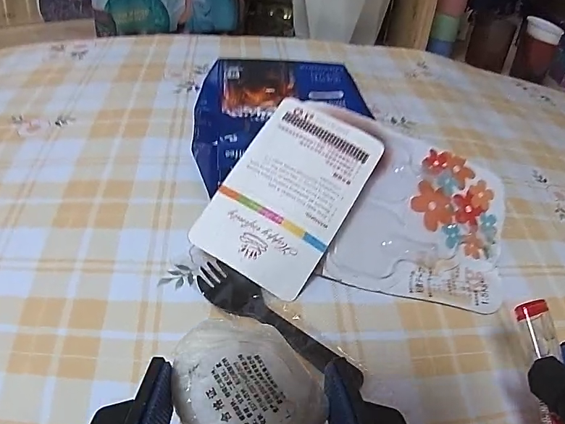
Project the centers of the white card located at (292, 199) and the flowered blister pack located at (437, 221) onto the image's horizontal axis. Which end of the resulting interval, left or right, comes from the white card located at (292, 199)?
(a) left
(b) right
(a) left
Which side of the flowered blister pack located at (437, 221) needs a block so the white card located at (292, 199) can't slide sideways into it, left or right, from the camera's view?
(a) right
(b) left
(b) left
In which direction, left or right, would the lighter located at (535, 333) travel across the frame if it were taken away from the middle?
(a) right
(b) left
(a) right
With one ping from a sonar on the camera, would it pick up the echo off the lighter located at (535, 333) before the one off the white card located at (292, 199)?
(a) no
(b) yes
(b) yes
